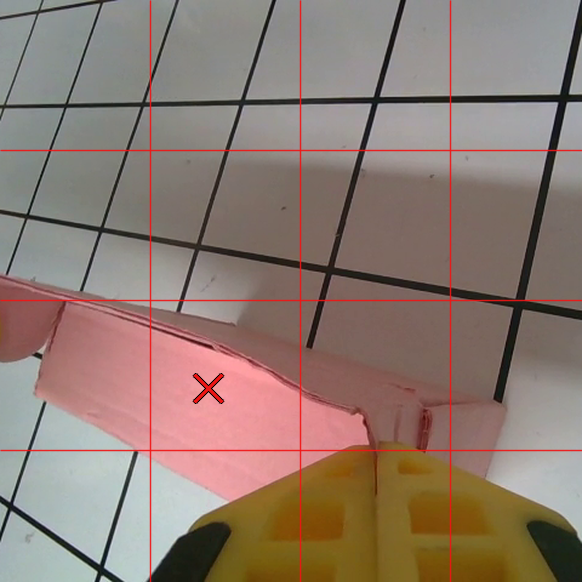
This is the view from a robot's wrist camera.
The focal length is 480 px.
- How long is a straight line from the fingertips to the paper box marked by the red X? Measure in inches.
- 2.8 inches
